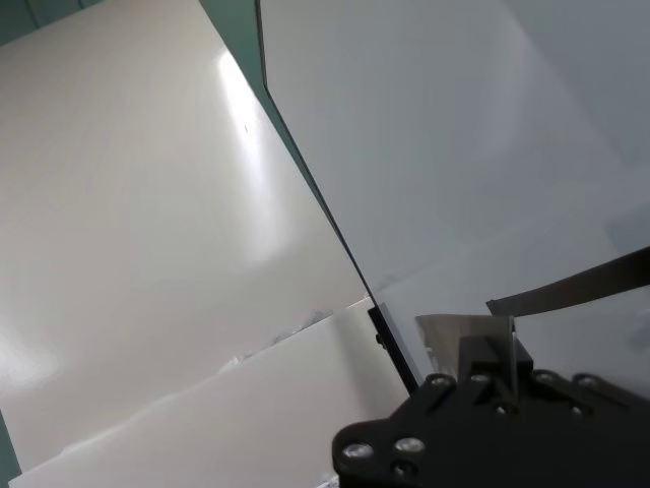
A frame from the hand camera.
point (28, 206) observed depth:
5 ft
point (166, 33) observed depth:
6 ft
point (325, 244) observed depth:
5 ft
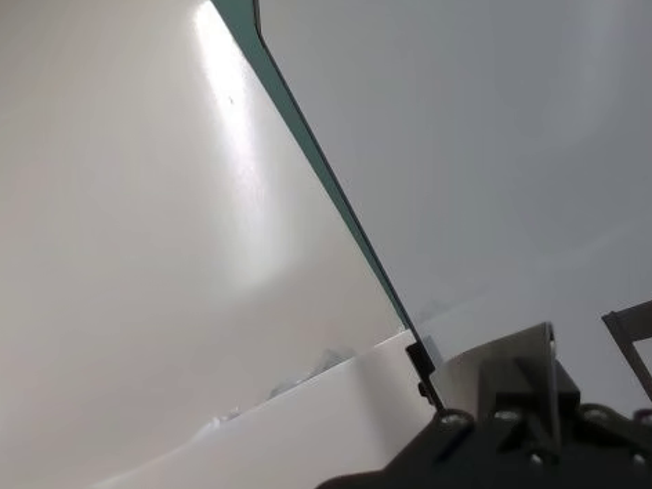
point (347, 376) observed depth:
4 ft
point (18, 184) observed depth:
5 ft
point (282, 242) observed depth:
5 ft
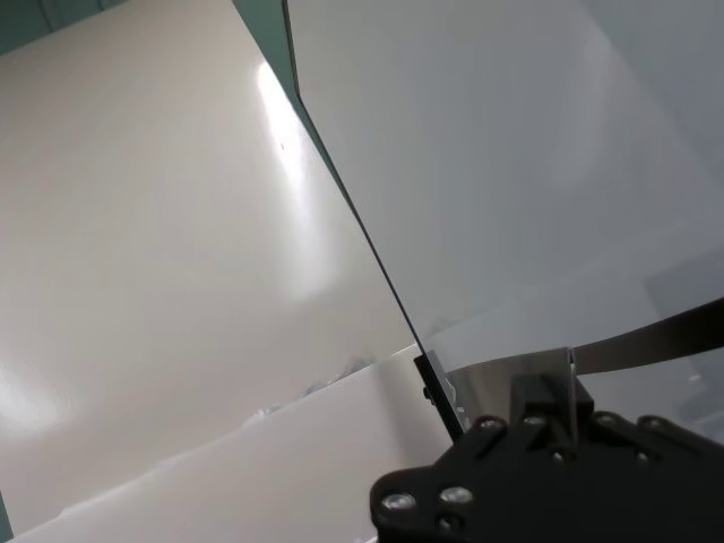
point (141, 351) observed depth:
5 ft
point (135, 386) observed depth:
5 ft
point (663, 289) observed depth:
1 ft
